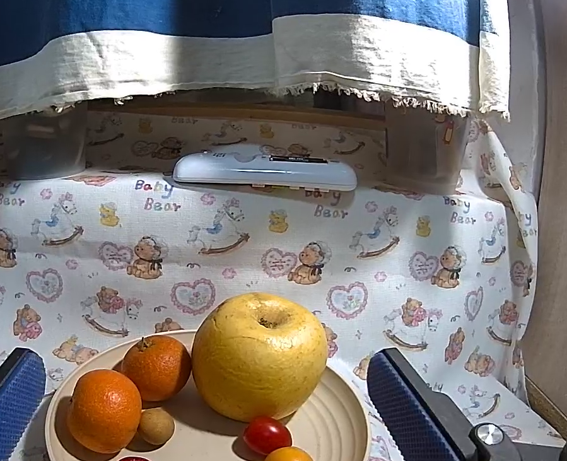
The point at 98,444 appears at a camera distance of 17 cm.
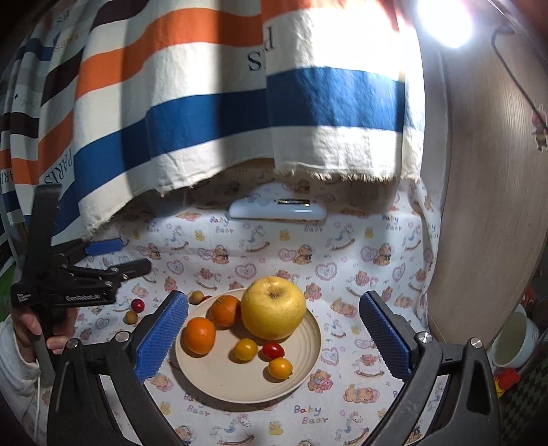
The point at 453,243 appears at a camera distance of 24 cm.
